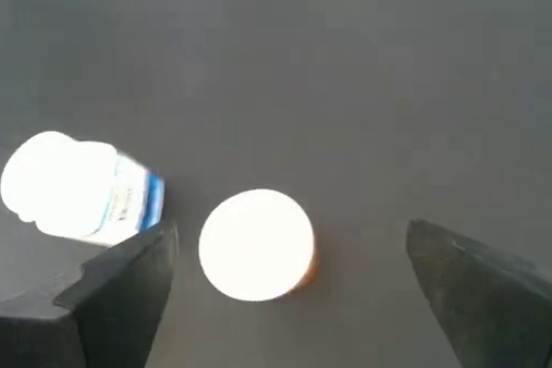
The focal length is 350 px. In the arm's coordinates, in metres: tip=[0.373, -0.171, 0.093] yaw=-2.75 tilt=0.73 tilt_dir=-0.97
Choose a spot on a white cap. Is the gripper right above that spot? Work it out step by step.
White cap: at (257, 235)
Going straight down, the gripper lands at: (299, 253)
Error right in the image ~ -0.017 m
Error up in the image ~ 0.008 m
Image right, in the arm's axes = (cos(yaw), sin(yaw)) = (cos(-2.75), sin(-2.75)) = (-0.924, -0.382)
Image up, in the arm's axes = (-sin(yaw), cos(yaw)) = (0.382, -0.924)
Move = error right * image right + error up * image up = -0.017 * (-0.924, -0.382) + 0.008 * (0.382, -0.924) = (0.019, -0.001) m
New position = tip + move = (0.373, -0.171) + (0.019, -0.001) = (0.392, -0.172) m
Distance to move = sqrt(0.019**2 + (-0.001)**2) = 0.019 m
Lined up (within 0.02 m)? 0.019 < 0.02, so yes
